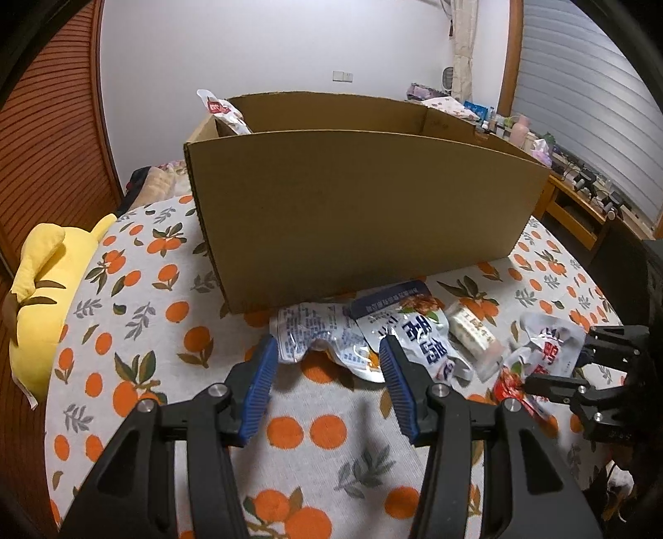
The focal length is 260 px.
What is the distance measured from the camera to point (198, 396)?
0.069 m

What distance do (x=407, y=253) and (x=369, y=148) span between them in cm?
9.2

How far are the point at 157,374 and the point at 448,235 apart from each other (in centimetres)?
23.4

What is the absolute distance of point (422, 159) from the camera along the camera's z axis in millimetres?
124

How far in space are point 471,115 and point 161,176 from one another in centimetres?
193.0

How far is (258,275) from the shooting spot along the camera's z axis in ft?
0.502

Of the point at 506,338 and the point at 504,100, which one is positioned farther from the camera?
the point at 504,100

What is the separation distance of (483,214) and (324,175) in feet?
0.468

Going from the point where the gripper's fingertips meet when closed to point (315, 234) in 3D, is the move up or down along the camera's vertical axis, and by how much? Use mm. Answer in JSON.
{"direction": "up", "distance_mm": 58}

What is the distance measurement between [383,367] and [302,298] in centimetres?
8.8

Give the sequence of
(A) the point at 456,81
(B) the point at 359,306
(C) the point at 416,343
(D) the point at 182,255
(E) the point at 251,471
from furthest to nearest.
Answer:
(A) the point at 456,81 > (D) the point at 182,255 > (B) the point at 359,306 > (C) the point at 416,343 > (E) the point at 251,471

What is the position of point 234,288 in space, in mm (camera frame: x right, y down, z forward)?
(-61, 8, 155)

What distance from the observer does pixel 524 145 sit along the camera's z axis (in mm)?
1101

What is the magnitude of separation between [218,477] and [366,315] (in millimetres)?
137

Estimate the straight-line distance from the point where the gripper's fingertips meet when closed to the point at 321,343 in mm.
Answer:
17

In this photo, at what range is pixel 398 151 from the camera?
0.384ft

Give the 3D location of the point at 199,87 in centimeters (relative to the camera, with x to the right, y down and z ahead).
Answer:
(-93.3, -135.0, 127.5)

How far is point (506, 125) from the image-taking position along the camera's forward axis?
1.245 metres

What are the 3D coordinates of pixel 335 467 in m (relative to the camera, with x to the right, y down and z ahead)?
(0.003, 0.102, 0.107)

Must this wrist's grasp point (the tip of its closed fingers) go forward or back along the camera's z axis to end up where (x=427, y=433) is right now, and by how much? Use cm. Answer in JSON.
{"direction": "back", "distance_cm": 6.8}

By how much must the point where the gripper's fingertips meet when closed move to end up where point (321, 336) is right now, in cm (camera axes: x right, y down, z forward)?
(-0.5, 0.1, 1.6)

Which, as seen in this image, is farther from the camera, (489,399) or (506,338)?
(506,338)

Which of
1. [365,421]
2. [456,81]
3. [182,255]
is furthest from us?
[456,81]

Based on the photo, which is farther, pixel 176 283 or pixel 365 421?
pixel 176 283

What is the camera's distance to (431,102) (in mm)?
1498

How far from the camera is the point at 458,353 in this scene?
161mm

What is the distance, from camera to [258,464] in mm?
104
